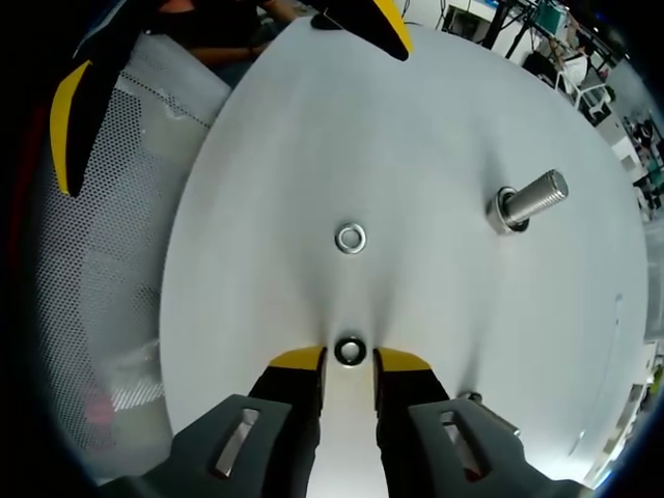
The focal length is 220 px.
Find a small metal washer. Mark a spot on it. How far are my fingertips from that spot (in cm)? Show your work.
Where the fingertips would meet: at (346, 353), depth ≈ 12.5 cm
Small metal washer: at (351, 227), depth ≈ 13.5 cm
Ahead = object depth - fingertip depth = 13.5 - 12.5 = 1.0 cm
Right of the fingertips ≈ 0.3 cm
Down from the fingertips ≈ -7.7 cm
Straight-line distance = √(ahead² + right² + down²) = √(1.0² + 0.3² + (-7.7)²) = 7.8 cm
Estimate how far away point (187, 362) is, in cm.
12.1
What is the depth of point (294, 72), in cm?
17.2
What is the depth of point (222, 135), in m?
0.157
